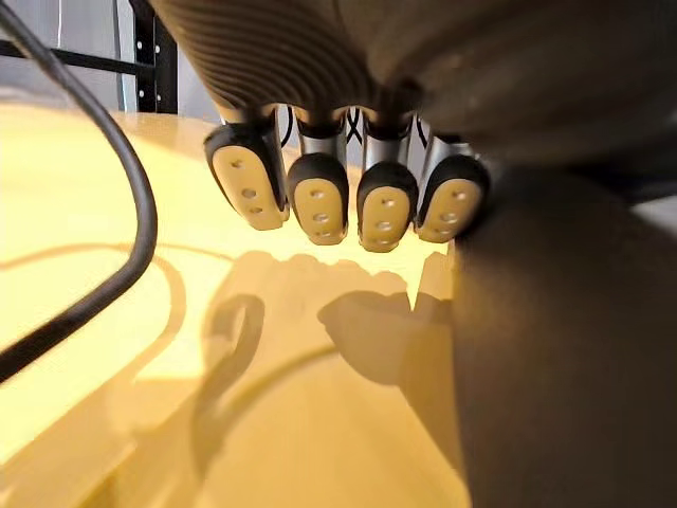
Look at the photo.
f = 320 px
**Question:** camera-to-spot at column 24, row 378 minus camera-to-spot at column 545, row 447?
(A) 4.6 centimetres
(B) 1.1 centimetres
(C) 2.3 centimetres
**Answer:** (C) 2.3 centimetres

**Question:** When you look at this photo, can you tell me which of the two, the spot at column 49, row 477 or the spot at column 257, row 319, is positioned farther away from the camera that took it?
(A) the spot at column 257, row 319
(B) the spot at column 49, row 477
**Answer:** (A) the spot at column 257, row 319

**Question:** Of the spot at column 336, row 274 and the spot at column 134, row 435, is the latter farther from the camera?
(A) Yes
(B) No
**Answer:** (B) No

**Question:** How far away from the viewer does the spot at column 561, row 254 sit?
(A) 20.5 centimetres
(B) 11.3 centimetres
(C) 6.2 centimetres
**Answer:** (C) 6.2 centimetres

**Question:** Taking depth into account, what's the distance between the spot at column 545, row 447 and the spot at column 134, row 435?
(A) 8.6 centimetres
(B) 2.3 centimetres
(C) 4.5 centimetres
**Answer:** (A) 8.6 centimetres

